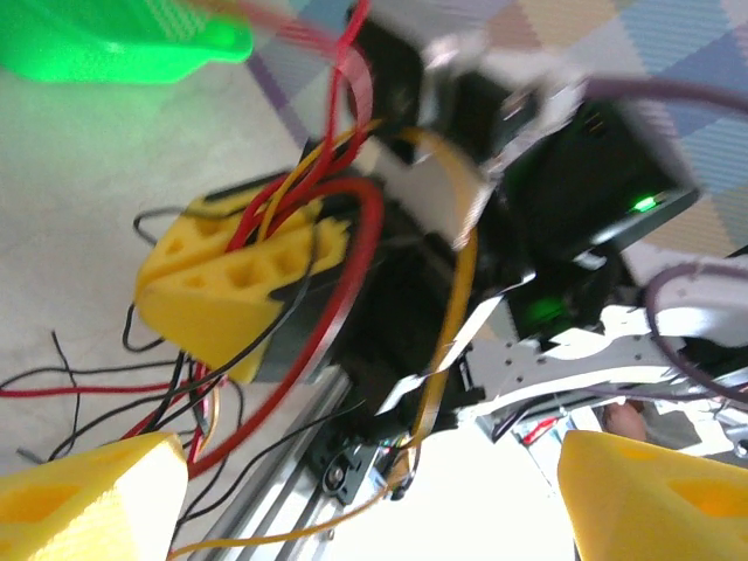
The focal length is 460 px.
how far ahead of the gripper tips is the green basket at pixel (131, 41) along its axis
Answer in inches. Tell me briefly.
12.3 in forward.
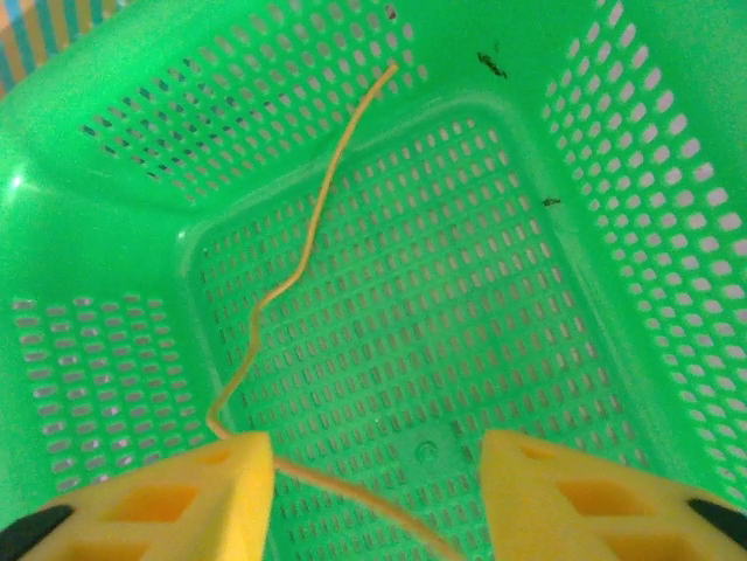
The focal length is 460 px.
how far ahead of the gripper tips is the green basket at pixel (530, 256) along its axis
Answer in inches. Tell me briefly.
4.7 in forward.
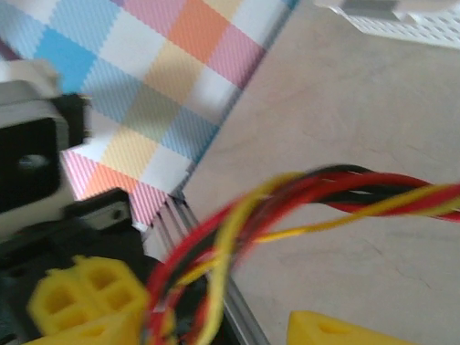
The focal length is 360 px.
how far ahead of the gripper tips is the white basket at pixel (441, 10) along its axis
Answer in inches. Tell me briefly.
9.2 in forward.
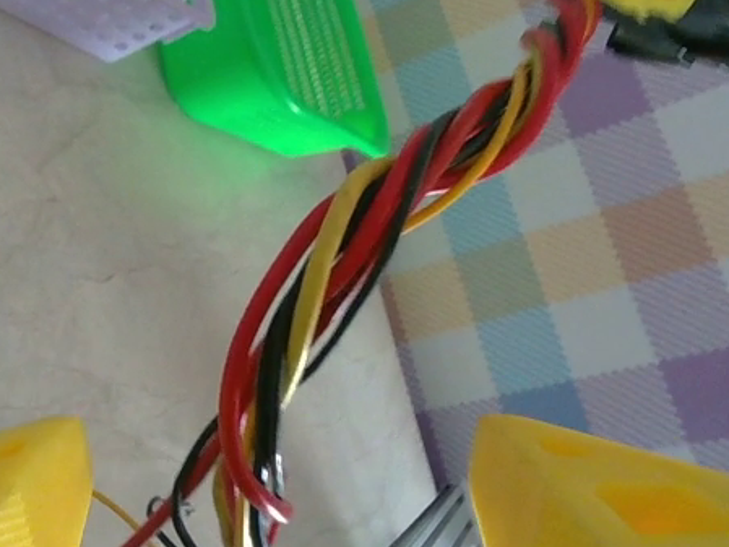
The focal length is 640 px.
how far ahead of the gripper tips is the green basket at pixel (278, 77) along its axis
Answer in inches. Tell me briefly.
13.7 in forward.
